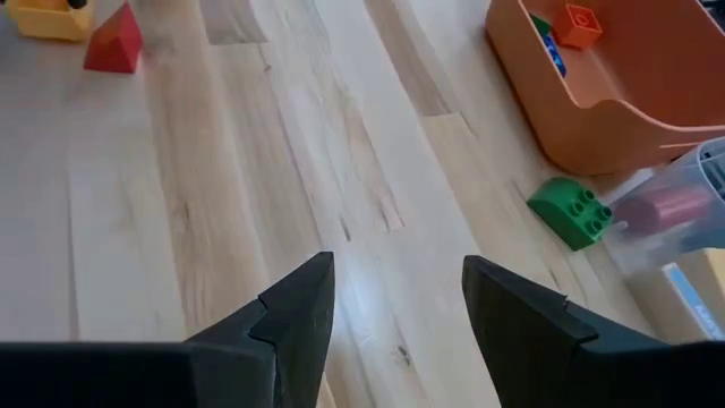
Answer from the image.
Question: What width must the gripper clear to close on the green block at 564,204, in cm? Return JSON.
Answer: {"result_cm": 5.0}

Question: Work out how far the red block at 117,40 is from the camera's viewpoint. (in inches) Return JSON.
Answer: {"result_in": 8.5}

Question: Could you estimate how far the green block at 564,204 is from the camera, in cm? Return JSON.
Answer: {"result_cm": 25.1}

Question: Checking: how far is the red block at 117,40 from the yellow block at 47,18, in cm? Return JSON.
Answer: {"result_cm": 4.4}

